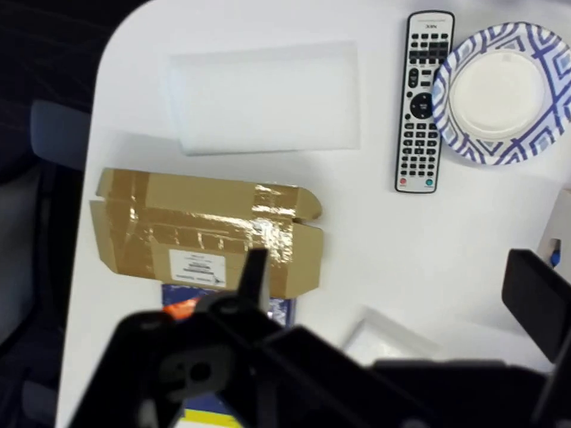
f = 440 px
Check whether the spot at pixel (510, 299) lies at a greater depth than the spot at pixel (374, 351).
A) No B) Yes
-> A
camera to the spot at pixel (79, 157) distance pls
A) 2647 millimetres B) 409 millimetres C) 762 millimetres D) 1421 millimetres
-> C
How far does the camera sit from the spot at pixel (259, 106)?
A) 551 millimetres B) 214 millimetres C) 134 millimetres D) 344 millimetres
-> A
